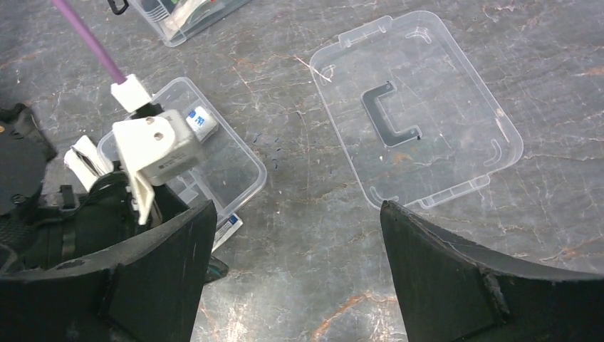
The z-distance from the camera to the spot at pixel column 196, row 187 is 38.5 cm.
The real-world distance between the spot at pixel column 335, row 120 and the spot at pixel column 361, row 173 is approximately 7.5 cm.
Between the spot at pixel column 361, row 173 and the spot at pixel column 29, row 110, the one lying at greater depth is the spot at pixel column 29, row 110.
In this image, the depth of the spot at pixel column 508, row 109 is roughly 34.4 cm.
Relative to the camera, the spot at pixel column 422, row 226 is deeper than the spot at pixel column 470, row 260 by 3.0 cm.
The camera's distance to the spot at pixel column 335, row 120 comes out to 37.8 cm.
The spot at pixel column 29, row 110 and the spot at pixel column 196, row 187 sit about 32.9 cm from each other.
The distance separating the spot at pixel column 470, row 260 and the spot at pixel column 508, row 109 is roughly 34.3 cm.
